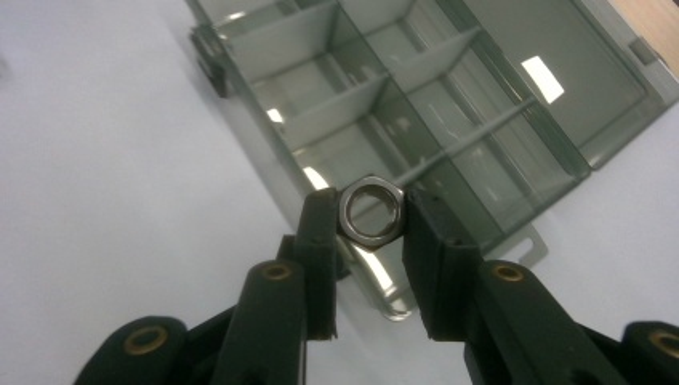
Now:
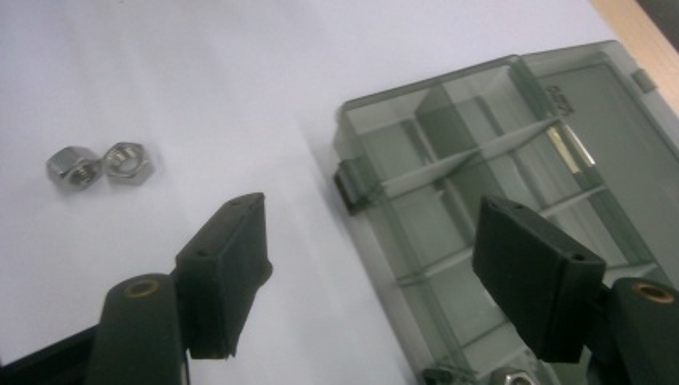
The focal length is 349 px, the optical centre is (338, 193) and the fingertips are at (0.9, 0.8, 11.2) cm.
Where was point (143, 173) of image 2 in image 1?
out of view
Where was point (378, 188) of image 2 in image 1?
[223, 49]
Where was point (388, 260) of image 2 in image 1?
[266, 139]
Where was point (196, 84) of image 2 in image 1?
out of view
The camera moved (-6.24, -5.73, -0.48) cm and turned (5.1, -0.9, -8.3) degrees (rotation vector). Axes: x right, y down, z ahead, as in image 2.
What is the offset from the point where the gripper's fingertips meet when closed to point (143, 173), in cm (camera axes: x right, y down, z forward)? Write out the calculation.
In image 1: out of view, so can't triangulate
Estimated depth ~ 18.9 cm
Right of the camera = (x - centre x) * depth / focal length = (143 - 338) * 18.9 / 349 = -10.6 cm
Down from the camera = (y - centre y) * depth / focal length = (173 - 193) * 18.9 / 349 = -1.1 cm
Offset = (right, down, depth) - fingertips = (-10.6, -1.1, 18.9) - (0.9, 0.8, 11.2) = (-11.5, -1.9, 7.7) cm
Is that point where the fingertips would close? no
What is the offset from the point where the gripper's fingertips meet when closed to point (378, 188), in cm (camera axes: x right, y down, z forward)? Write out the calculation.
In image 1: (223, 49)
Lens distortion: small
With the camera's turn undone = (223, 49) rotated by (-5.1, 0.9, 8.3) degrees = (252, 71)
Disparity in x = 252 - 378 = -126 px
Pixels from centre = 252 - 338 = -86 px
Depth = (focal length * move right - pixels from centre * move ahead) / disparity = (349 * (-6.24) - (-86) * (-0.48)) / (-126) = (-2177.76 - 41.28) / (-126) = -2219.04 / (-126) = 17.6 cm
Right of the camera = (x - centre x) * depth / focal length = (378 - 338) * 17.6 / 349 = 2.0 cm
Down from the camera = (y - centre y) * depth / focal length = (188 - 193) * 17.6 / 349 = -0.3 cm
Offset = (right, down, depth) - fingertips = (2.0, -0.3, 17.6) - (0.9, 0.8, 11.2) = (1.1, -1.1, 6.4) cm
Is that point where the fingertips would close? no
